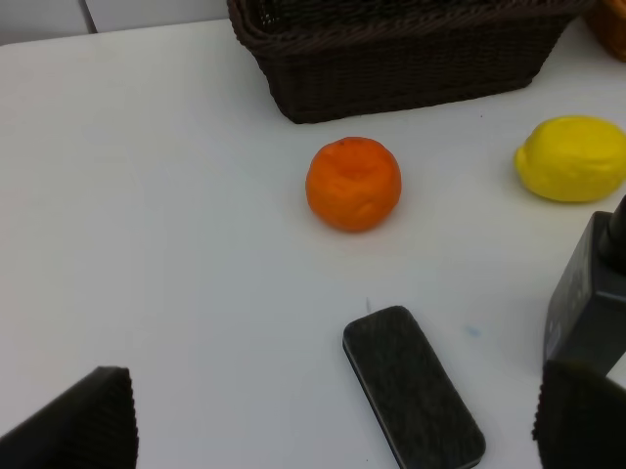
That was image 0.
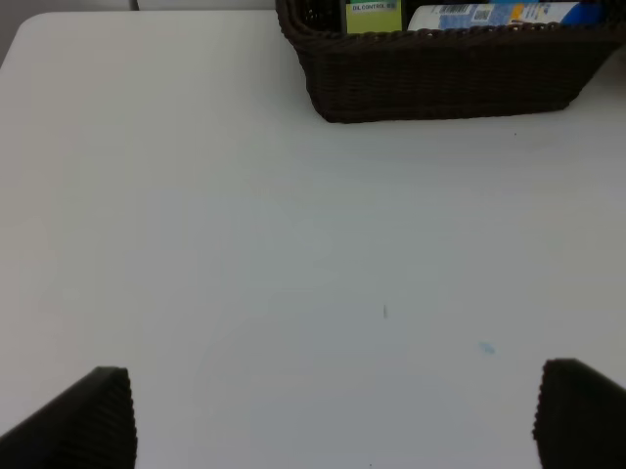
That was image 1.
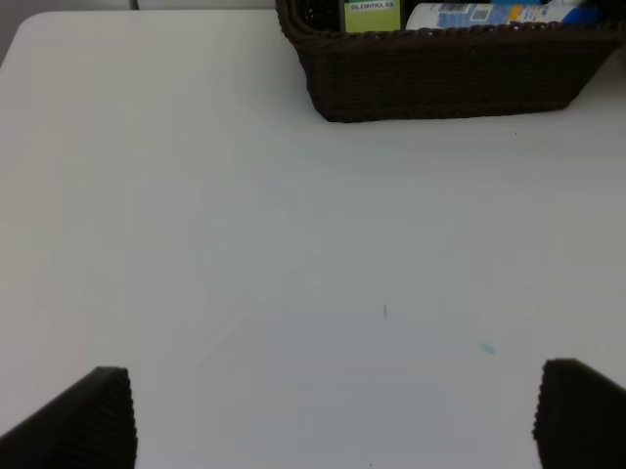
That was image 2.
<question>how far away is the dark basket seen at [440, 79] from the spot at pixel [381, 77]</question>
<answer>53 millimetres</answer>
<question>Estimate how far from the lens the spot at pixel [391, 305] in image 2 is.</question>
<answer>456 millimetres</answer>
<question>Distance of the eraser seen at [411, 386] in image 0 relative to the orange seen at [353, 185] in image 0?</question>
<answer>155 millimetres</answer>
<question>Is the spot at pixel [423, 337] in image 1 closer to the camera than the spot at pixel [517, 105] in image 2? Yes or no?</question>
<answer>Yes</answer>
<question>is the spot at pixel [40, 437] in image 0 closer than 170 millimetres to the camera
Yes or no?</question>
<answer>Yes</answer>
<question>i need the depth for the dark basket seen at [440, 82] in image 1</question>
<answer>535 millimetres</answer>
